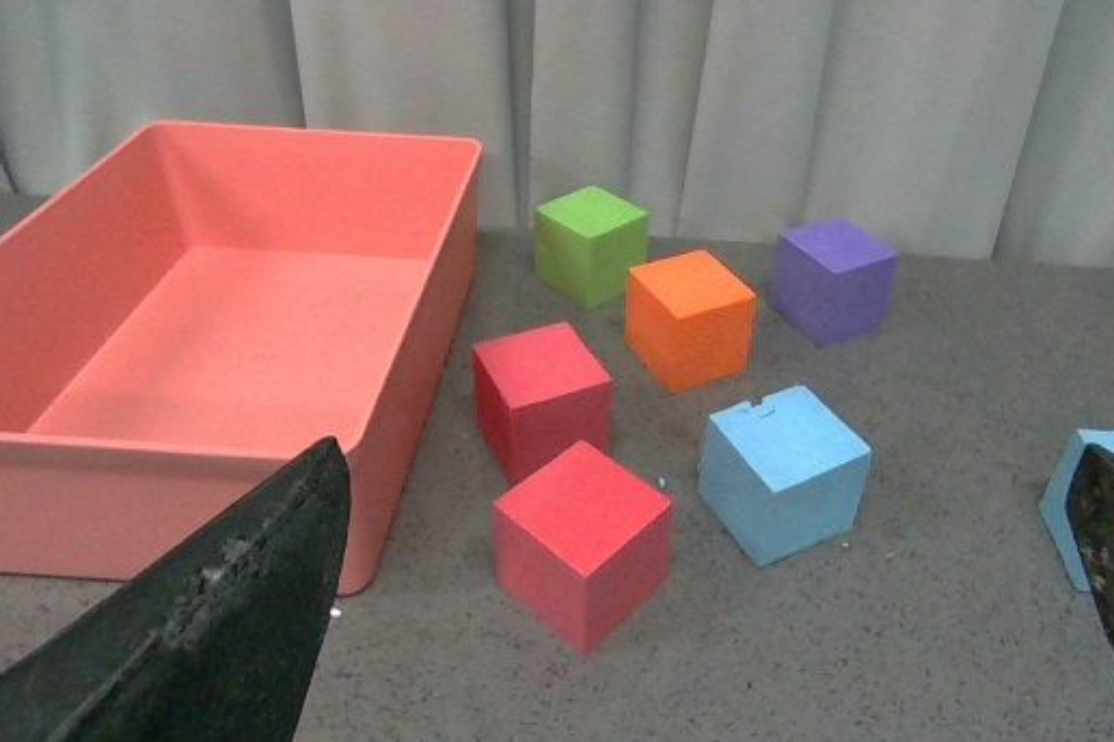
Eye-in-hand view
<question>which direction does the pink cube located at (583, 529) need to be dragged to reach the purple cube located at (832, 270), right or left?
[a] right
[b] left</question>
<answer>[a] right</answer>
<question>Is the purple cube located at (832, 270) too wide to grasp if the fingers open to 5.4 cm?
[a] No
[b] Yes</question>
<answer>[b] Yes</answer>
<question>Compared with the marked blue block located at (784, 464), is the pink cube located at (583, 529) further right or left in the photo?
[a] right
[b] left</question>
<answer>[b] left</answer>
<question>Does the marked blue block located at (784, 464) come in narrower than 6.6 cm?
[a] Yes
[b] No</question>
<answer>[b] No</answer>
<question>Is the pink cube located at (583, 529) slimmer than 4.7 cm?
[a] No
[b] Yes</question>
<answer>[a] No</answer>
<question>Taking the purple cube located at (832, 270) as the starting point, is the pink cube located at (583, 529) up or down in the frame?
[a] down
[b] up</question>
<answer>[a] down</answer>
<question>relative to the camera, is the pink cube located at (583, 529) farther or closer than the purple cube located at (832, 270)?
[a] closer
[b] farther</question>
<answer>[a] closer</answer>
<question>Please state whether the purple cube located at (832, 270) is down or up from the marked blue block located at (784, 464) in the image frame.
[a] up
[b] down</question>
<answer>[a] up</answer>
